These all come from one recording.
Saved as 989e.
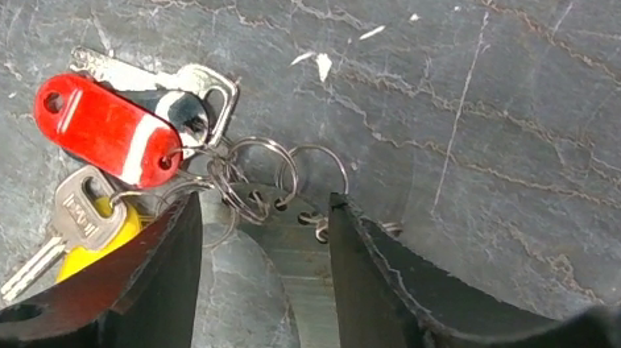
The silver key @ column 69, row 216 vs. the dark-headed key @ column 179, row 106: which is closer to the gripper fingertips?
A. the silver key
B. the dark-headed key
B. the dark-headed key
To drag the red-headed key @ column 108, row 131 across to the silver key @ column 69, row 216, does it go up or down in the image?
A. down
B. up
A. down
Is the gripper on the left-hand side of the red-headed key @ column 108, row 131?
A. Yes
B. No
B. No
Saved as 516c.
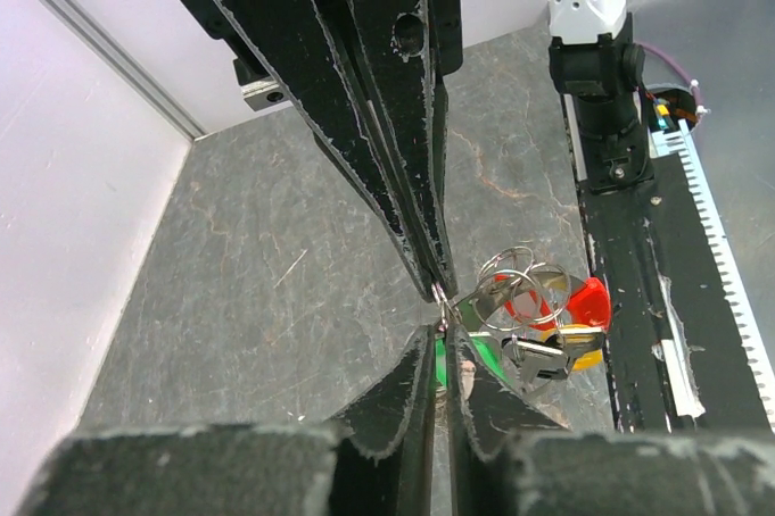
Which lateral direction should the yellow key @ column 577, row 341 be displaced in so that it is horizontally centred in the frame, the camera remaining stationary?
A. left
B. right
A. left
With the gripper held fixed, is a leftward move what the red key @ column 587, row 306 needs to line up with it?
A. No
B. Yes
B. Yes
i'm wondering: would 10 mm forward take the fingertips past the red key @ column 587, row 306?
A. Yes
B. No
B. No
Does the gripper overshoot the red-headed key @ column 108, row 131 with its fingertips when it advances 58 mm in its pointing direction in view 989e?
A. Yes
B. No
A. Yes
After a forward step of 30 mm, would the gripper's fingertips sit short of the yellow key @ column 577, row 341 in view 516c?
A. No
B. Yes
A. No
